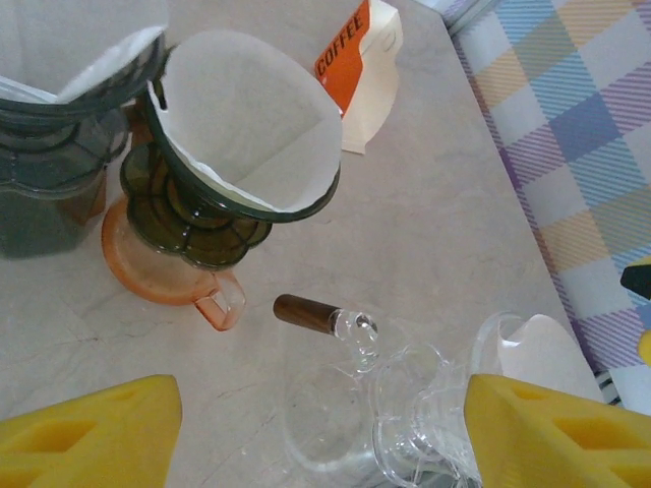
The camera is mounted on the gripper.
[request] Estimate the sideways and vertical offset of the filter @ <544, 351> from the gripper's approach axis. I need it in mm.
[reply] 111 to the right, 61 down
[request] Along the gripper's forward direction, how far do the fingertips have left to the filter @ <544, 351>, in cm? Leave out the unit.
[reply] 8.5
